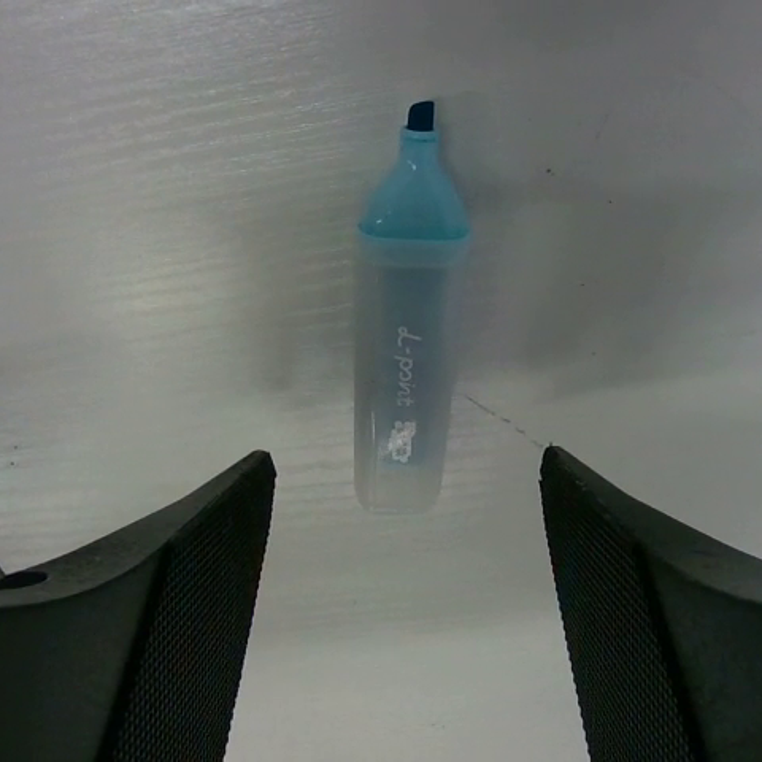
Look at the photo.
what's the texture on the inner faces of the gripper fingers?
fine, repeating dotted grid

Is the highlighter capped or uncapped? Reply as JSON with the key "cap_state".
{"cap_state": "uncapped"}

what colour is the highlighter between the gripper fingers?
The highlighter is light blue.

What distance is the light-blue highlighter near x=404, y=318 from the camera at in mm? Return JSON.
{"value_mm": 139}

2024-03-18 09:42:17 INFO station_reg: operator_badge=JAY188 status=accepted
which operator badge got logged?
The logged operator badge is JAY188.

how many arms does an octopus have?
An octopus has eight arms.

